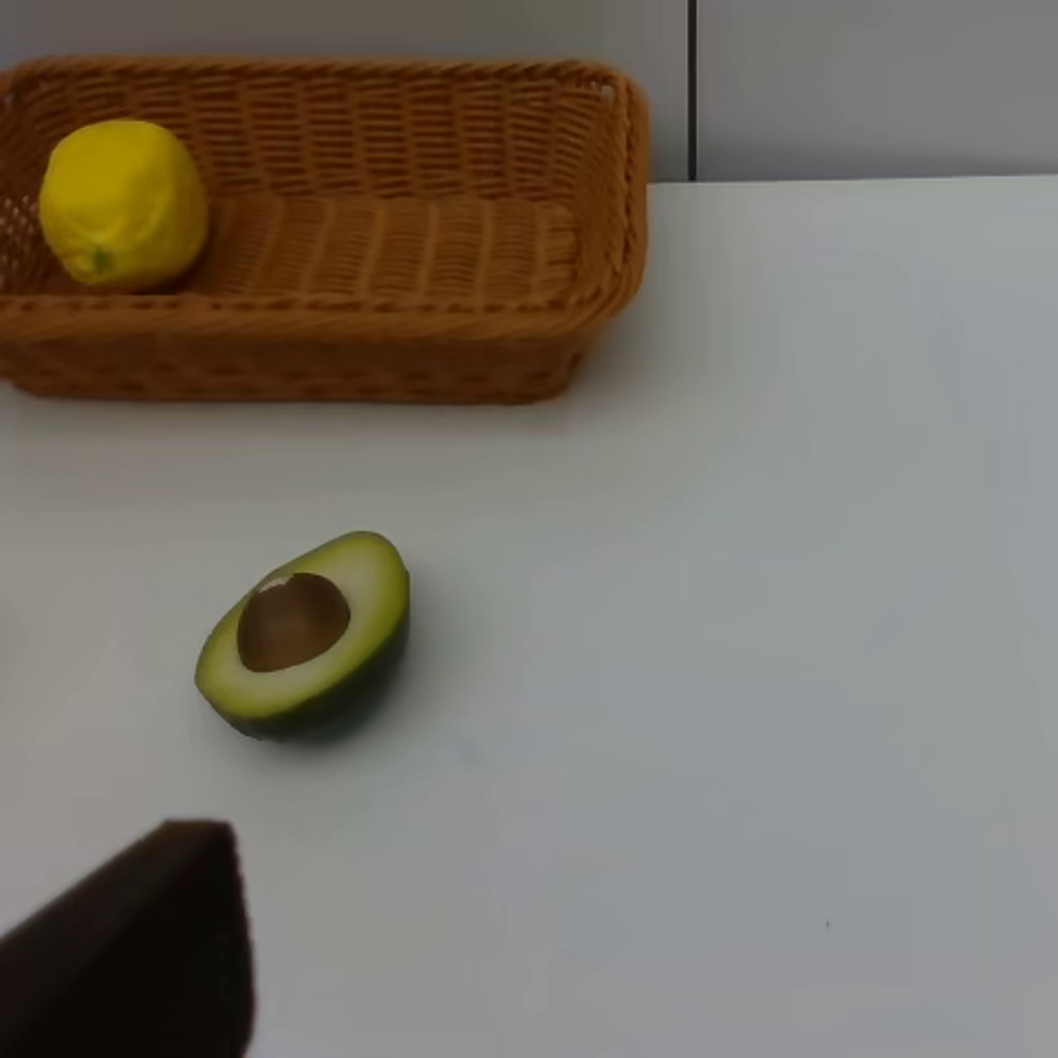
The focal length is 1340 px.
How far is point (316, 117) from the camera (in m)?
0.64
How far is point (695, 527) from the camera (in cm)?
52.1
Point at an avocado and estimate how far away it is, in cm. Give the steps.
Location: (300, 631)
Edge pixels: (232, 726), (400, 557)
Apparent size = √((400 − 232)² + (726 − 557)²) = 238 px
Actual size ≈ 7.9 cm
Distance from the camera = focal length × actual size ÷ apparent size = 1340 × 7.9 ÷ 238 = 44.5 cm
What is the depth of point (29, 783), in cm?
43.6
